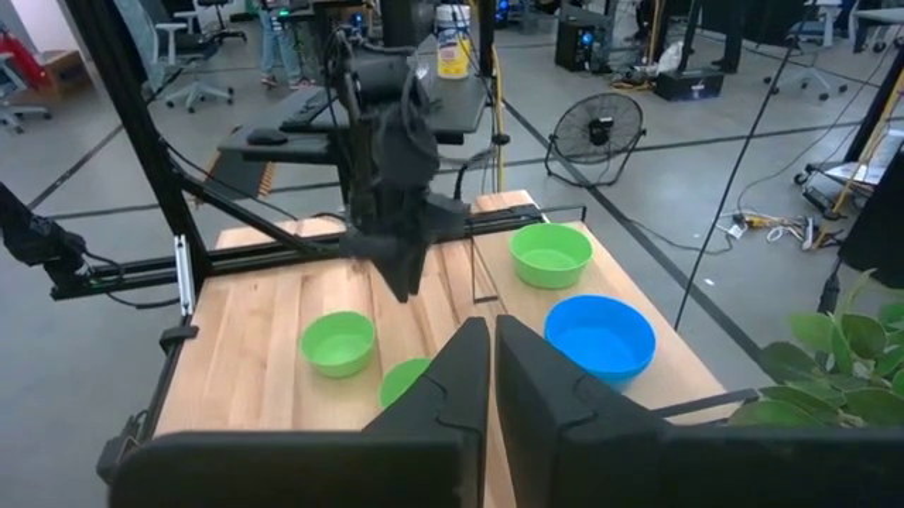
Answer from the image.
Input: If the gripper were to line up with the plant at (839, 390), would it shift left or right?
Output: Right
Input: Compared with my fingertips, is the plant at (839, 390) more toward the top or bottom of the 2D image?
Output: Bottom
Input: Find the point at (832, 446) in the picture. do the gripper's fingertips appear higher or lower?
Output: Higher
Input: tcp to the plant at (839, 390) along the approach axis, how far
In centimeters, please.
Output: 11.9 cm
